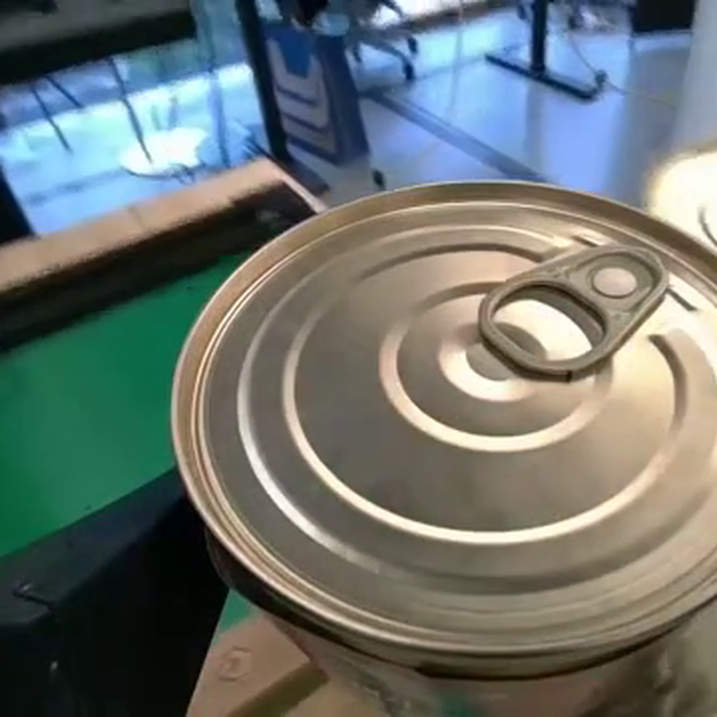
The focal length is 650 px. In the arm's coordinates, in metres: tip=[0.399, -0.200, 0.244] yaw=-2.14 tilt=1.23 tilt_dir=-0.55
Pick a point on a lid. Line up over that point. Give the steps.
Lid: pixel (496, 488)
Going straight down, the gripper lands at: (481, 469)
Offset right in the image ≈ 0.000 m
Offset up in the image ≈ -0.022 m
Image right, in the arm's axes = (cos(yaw), sin(yaw)) = (cos(-2.14), sin(-2.14)) = (-0.539, -0.842)
Image up, in the arm's axes = (-sin(yaw), cos(yaw)) = (0.842, -0.539)
Move = offset right × image right + offset up × image up = 0.000 × (-0.539, -0.842) + (-0.022) × (0.842, -0.539) = (-0.019, 0.012) m
Goal = tip + move = (0.399, -0.200) + (-0.019, 0.012) = (0.380, -0.188) m
Length of the move = √((-0.019)² + 0.012²) = 0.022 m
Already lined up (within 0.02 m)? 0.022 ≥ 0.02, so no
